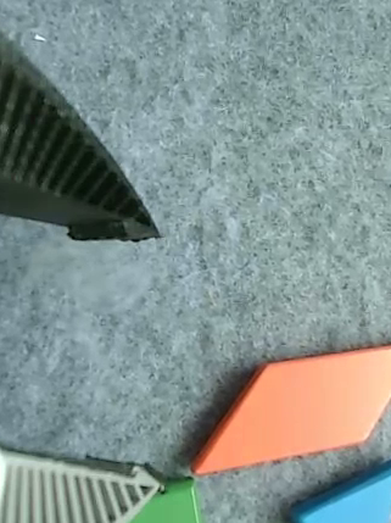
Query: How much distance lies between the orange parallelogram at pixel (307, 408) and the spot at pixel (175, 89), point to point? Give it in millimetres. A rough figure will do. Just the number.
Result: 101
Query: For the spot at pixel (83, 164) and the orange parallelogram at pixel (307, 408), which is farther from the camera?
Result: orange parallelogram at pixel (307, 408)
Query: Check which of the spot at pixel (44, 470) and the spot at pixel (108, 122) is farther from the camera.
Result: spot at pixel (108, 122)
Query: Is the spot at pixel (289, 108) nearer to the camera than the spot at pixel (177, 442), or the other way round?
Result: spot at pixel (177, 442)
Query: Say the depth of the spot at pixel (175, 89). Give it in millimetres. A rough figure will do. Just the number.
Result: 169
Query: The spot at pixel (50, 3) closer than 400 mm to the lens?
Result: Yes.
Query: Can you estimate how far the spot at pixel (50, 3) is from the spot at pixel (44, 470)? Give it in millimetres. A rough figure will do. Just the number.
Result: 139
